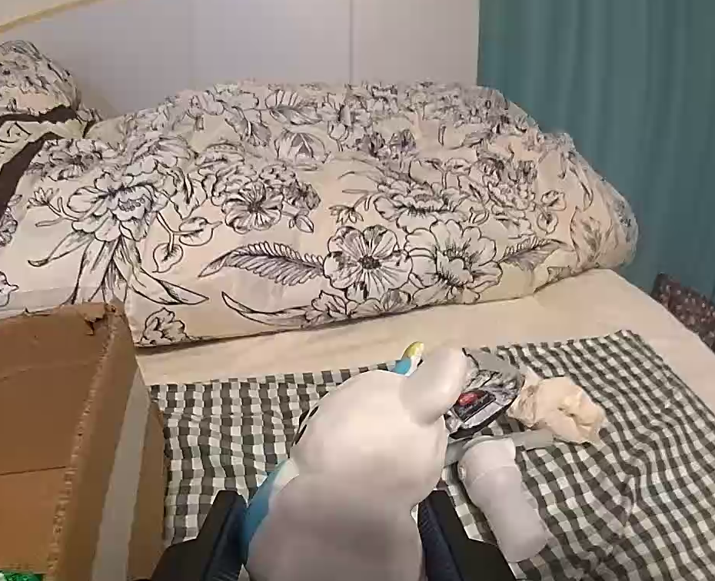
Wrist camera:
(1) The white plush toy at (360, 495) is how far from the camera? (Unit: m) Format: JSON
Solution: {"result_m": 0.090}
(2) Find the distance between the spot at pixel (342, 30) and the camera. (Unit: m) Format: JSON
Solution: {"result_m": 1.097}
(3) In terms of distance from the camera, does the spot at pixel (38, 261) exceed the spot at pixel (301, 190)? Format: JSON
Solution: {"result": false}
